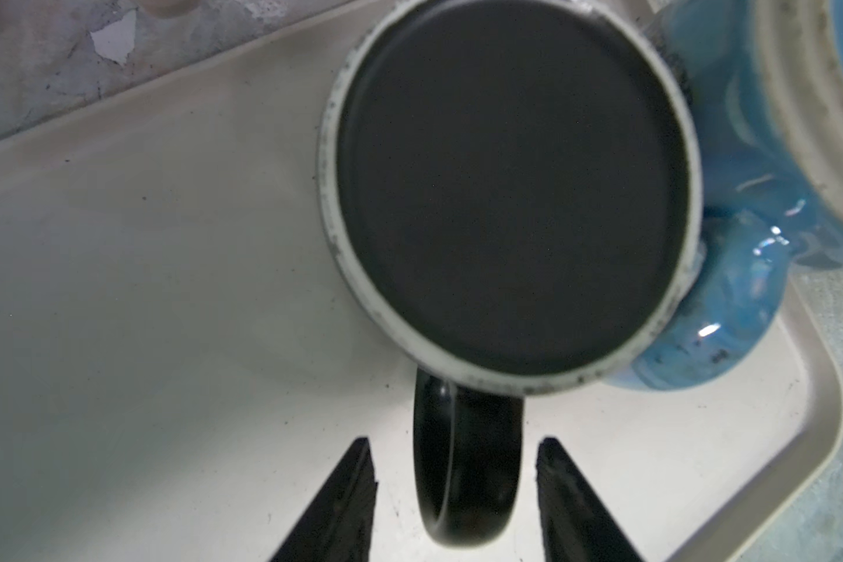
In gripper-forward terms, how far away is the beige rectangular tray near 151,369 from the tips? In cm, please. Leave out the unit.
4
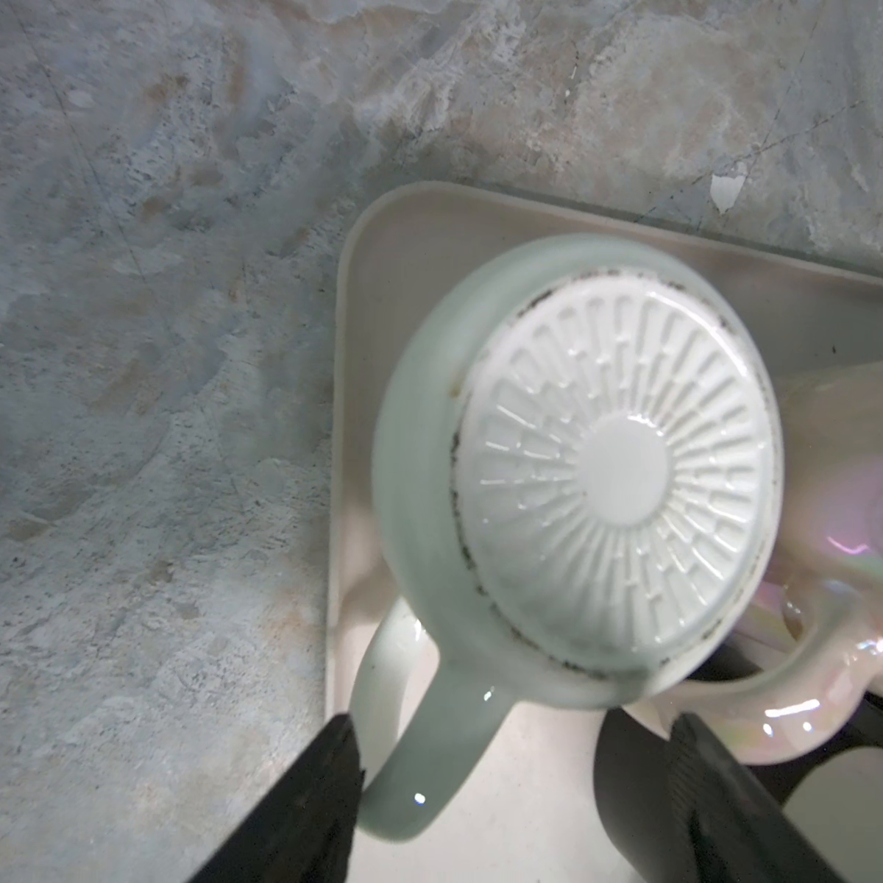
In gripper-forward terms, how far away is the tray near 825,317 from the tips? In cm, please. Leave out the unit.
18
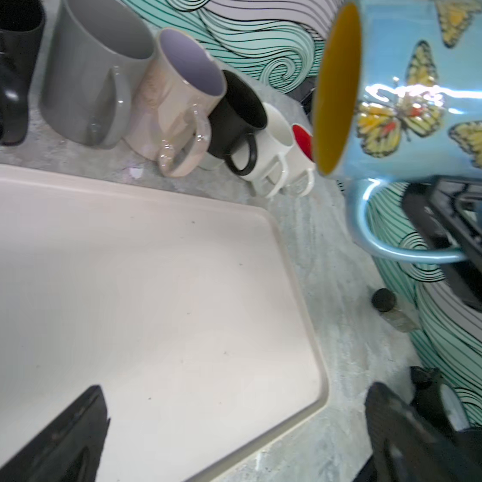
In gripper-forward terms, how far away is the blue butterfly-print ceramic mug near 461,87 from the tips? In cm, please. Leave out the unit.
7
